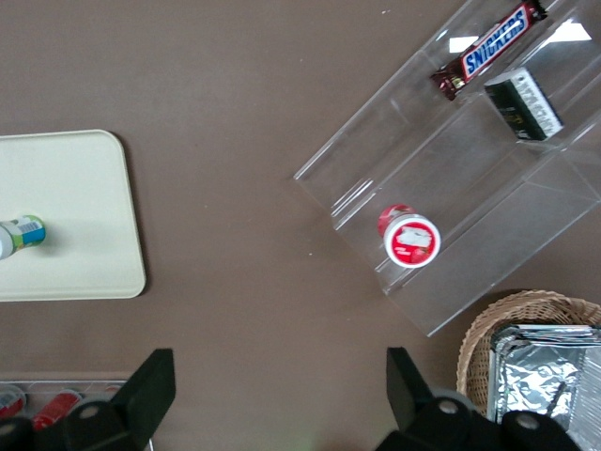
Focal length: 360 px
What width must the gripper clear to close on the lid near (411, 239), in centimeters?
5.5

